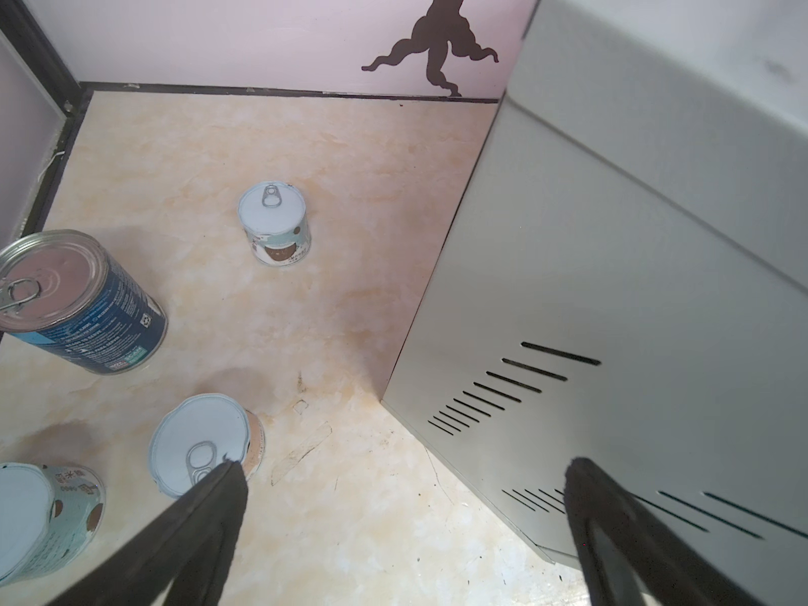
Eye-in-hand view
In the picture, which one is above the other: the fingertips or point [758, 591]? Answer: the fingertips
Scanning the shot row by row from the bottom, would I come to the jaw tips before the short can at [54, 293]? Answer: yes
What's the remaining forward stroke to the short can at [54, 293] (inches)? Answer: around 6.9 inches
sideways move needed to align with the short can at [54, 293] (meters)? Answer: left 0.267 meters
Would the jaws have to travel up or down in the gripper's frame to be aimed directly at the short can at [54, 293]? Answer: down
